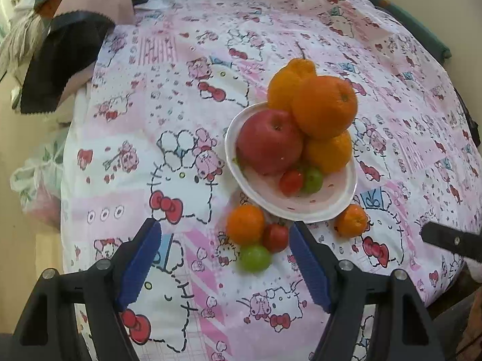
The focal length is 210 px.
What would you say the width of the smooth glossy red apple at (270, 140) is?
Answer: 8.2 centimetres
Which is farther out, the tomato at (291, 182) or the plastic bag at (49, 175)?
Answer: the plastic bag
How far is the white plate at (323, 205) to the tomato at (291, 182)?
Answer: 5.7 centimetres
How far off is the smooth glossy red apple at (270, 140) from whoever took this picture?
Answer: 22.9 centimetres
